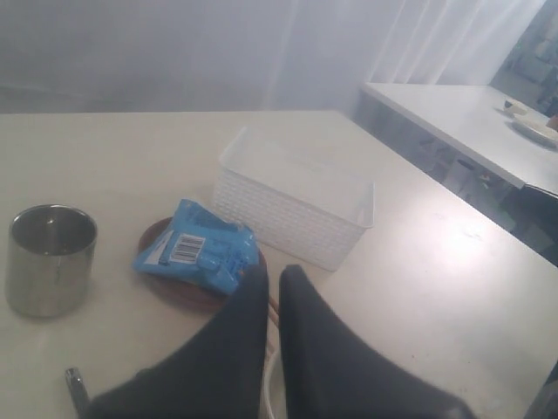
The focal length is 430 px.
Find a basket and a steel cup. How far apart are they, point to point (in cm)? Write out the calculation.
Basket: pixel (288, 223), depth ≈ 55.5 cm
Steel cup: pixel (51, 263), depth ≈ 35.3 cm
Difference in the image plane ≈ 19.9 cm
Depth difference = 55.5 − 35.3 = 20.2 cm
Total distance = √(difference in the image plane² + depth difference²) = √(19.9² + 20.2²) = 28.4 cm
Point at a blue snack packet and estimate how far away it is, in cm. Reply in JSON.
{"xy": [198, 255], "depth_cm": 44.5}
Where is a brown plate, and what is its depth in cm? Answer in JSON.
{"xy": [187, 298], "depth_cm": 44.5}
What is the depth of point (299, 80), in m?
1.330
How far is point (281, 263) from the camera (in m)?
0.565
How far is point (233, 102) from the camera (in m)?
1.206
